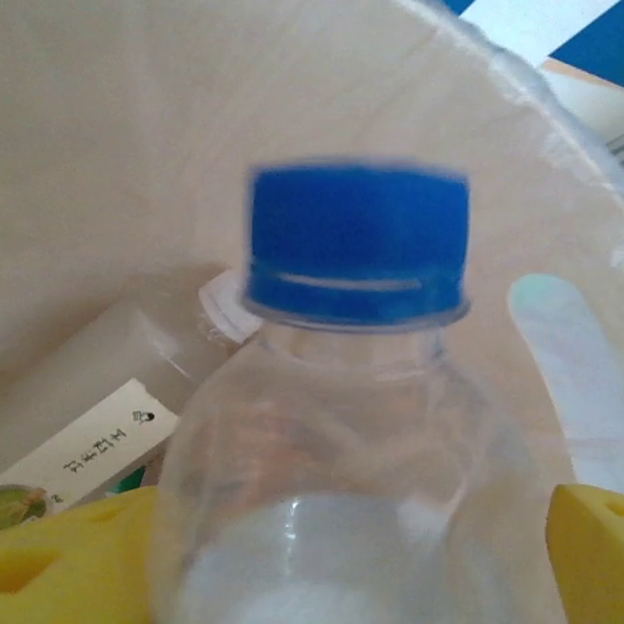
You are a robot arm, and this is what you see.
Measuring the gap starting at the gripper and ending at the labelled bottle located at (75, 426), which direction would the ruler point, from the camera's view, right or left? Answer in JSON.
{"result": "left"}
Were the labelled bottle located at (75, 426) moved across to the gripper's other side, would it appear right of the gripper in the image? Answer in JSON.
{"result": "yes"}
